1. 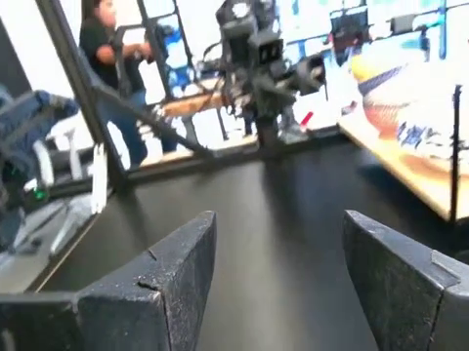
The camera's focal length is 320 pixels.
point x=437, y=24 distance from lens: 3.206 m.
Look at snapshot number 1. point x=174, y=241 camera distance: 0.082 m.
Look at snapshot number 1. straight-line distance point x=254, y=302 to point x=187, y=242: 0.280 m.
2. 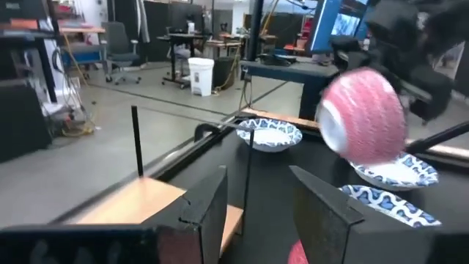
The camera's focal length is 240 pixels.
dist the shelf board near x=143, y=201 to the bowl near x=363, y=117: 0.332 m.
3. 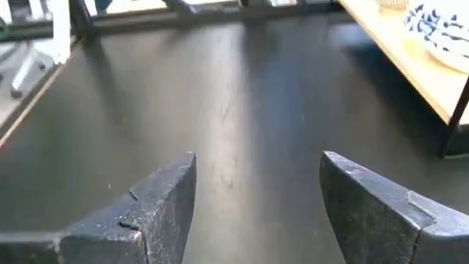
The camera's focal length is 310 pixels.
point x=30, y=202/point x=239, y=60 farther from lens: Point x=239, y=60.
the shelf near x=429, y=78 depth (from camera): 0.338 m.
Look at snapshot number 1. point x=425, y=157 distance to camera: 0.365 m.
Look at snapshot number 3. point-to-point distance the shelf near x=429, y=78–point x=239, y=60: 0.267 m.
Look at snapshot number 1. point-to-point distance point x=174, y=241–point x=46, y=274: 0.493 m.
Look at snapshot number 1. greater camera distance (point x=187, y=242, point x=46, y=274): Point x=46, y=274.
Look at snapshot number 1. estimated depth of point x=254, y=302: 0.333 m.
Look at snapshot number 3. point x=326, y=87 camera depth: 0.427 m.
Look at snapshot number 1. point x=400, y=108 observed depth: 0.484 m.
